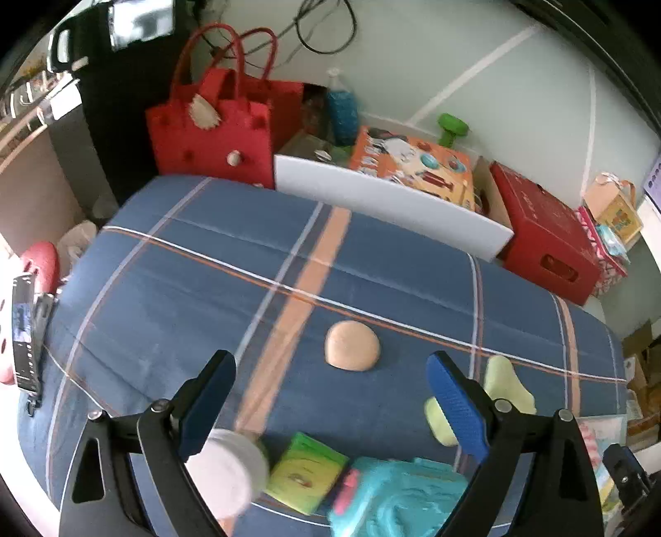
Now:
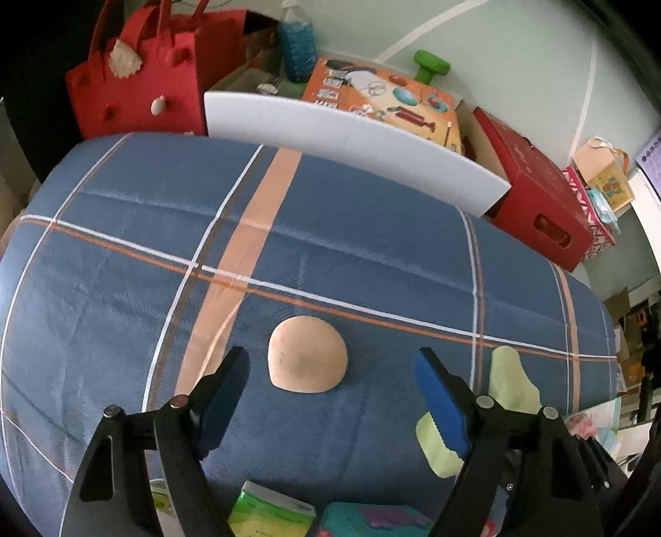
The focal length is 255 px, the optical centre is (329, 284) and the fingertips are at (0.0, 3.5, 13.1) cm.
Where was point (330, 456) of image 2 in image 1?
[362, 418]
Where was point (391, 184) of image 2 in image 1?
[417, 236]
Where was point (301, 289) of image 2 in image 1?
[351, 306]
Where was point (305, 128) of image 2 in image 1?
[352, 191]
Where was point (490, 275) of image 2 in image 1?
[491, 304]
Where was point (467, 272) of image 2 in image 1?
[470, 300]
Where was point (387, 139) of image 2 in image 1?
[413, 201]
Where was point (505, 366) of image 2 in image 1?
[500, 372]
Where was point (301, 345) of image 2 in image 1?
[349, 338]
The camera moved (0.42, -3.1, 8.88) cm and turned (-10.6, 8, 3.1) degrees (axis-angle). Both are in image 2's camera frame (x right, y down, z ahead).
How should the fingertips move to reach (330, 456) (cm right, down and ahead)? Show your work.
Same point in image 1: (362, 418)
Lens distortion: too large to triangulate
Depth by eye ≈ 13.7 cm
Right of the camera ≈ 0.1 cm
Down from the camera ≈ 11.1 cm
From the fingertips = (right, down, depth) - fingertips = (0.1, 11.1, 13.7) - (0.0, 3.5, 13.1) = (0.1, 7.6, 0.6) cm
Would closing now pinch that exact spot? no
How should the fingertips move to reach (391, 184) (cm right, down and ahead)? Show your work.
Same point in image 1: (417, 236)
Lens distortion: too large to triangulate
Depth by eye ≈ 24.8 cm
Right of the camera ≈ 6.5 cm
Down from the camera ≈ -10.5 cm
From the fingertips = (right, down, depth) - fingertips = (6.5, -10.5, 24.8) - (0.0, 3.5, 13.1) = (6.5, -14.0, 11.7) cm
Would closing now pinch that exact spot? no
